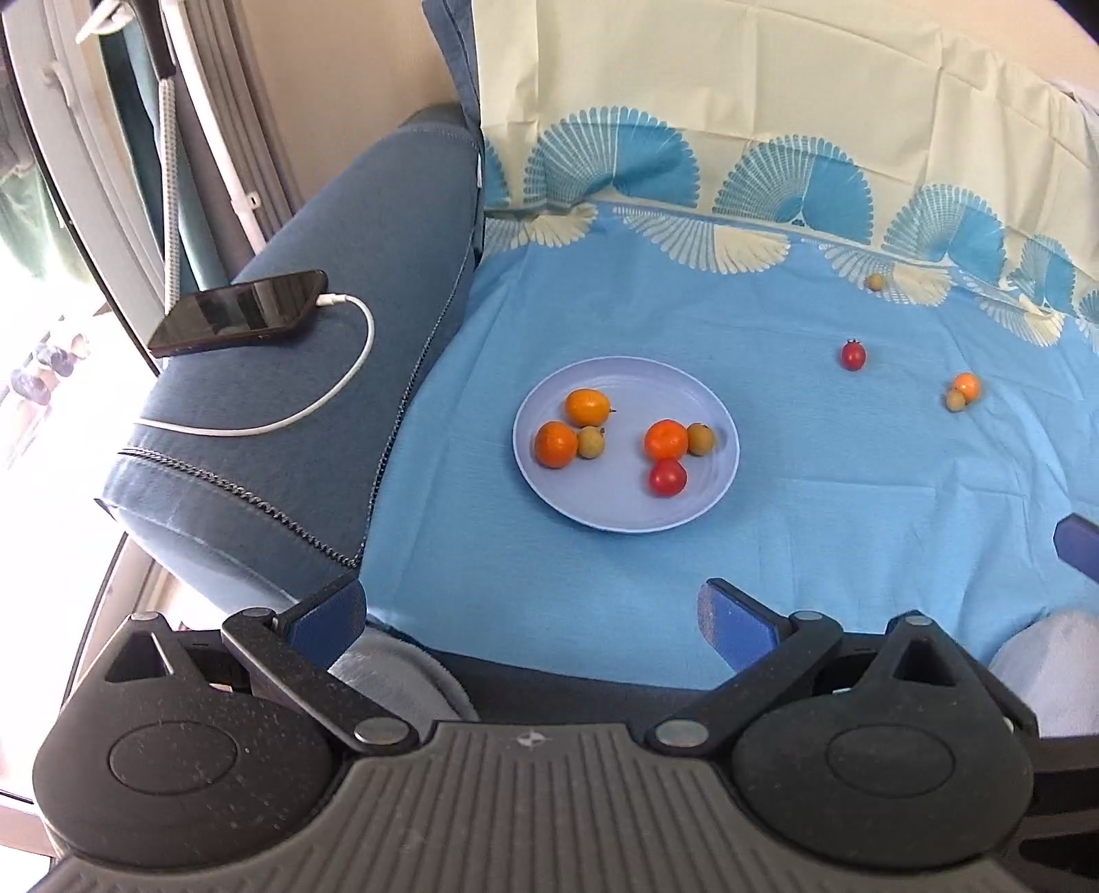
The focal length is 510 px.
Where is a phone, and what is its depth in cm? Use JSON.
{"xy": [265, 308], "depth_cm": 32.7}
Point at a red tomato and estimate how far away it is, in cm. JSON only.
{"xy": [670, 475], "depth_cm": 38.8}
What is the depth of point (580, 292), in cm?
56.8
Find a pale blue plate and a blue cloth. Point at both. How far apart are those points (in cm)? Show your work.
Pale blue plate: pixel (604, 494), depth ≈ 40.2 cm
Blue cloth: pixel (867, 503), depth ≈ 38.0 cm
Gap in the image plane ≈ 23.7 cm
Depth gap = 40.2 − 38.0 = 2.2 cm
Distance = √(gap in the image plane² + depth gap²) = √(23.7² + 2.2²) = 23.8 cm
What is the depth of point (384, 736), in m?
0.058
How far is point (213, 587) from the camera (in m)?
0.307
